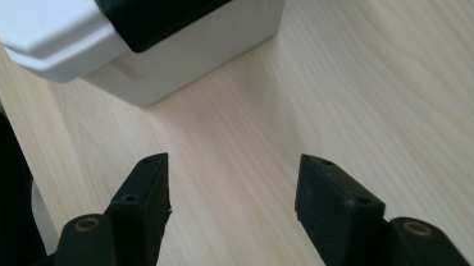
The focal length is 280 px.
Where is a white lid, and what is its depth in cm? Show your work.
Position in the image: (59, 39)
Opposite edges: (1, 40), (123, 40)
Size in pixels = 123 − 1 = 122 px
True size ≈ 5.5 cm
Distance = focal length × true size ÷ size in pixels = 280 × 5.5 ÷ 122 = 12.6 cm
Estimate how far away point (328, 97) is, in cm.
24.6
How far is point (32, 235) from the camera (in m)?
0.357
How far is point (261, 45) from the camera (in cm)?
25.9
